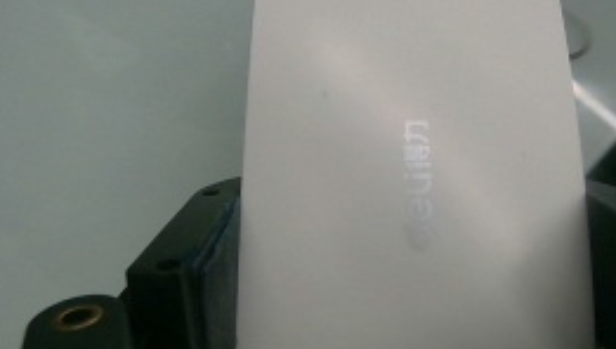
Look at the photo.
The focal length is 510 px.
Need depth of the eraser near (407, 211) from the camera. Use cm. Format: JSON -> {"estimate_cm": 8.4}
Say the depth of the spot at pixel (482, 300). Use cm. Format: JSON -> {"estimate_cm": 8.0}
Figure out whether the board near (71, 130) or the spot at pixel (508, 142) is nearer the camera. Format: JSON -> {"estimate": "spot at pixel (508, 142)"}
How far off is the spot at pixel (518, 27) from whoever took this picture (cm)? Format: JSON -> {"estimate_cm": 9.0}
I want to know how far the spot at pixel (192, 255) is from the camera. Use cm. Format: JSON -> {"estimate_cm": 7.3}
Along the viewing direction, how far away is the spot at pixel (112, 192) (cm)? Format: JSON -> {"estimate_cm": 18.8}
